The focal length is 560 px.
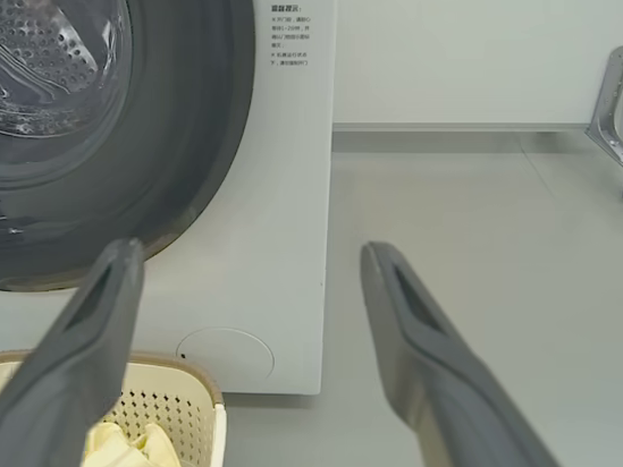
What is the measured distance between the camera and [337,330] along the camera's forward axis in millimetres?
761

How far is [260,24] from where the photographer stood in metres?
0.385

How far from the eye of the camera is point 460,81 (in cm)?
108.1

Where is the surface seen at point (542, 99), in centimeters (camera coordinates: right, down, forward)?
(43.1, -25.6, 111.2)

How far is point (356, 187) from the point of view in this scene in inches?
42.11

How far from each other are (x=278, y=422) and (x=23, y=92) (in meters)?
0.437

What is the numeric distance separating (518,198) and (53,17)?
861mm

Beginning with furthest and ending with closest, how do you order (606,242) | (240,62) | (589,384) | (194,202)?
(606,242)
(589,384)
(194,202)
(240,62)

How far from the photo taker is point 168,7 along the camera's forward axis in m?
0.347

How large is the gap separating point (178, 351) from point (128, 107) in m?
0.283

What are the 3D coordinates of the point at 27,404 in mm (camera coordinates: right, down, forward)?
(-34, 21, 64)

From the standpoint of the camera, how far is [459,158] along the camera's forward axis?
1169mm

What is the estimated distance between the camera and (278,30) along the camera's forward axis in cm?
38.8

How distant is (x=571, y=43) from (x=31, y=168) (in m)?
0.960

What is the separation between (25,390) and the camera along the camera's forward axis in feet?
0.216

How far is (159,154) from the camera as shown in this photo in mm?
403

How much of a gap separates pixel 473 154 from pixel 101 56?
89.9 centimetres

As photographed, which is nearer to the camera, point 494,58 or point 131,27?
point 131,27

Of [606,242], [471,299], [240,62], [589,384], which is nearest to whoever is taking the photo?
[240,62]

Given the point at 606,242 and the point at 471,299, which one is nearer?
the point at 471,299

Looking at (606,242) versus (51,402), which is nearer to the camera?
(51,402)

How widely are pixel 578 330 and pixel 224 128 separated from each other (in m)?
0.606

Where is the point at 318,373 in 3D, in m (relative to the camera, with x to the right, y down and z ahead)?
(0.005, 0.147, 0.612)
